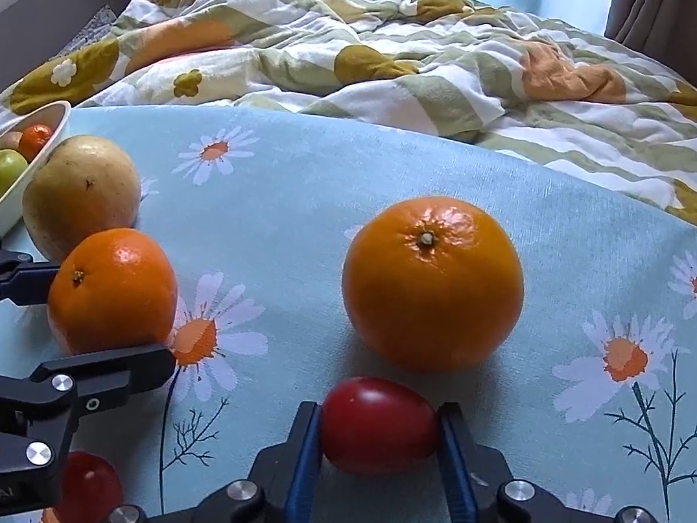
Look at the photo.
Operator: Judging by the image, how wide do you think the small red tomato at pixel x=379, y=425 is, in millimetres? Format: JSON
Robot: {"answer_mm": 34}
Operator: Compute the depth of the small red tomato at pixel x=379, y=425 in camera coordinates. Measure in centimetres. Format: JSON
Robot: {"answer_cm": 10.7}
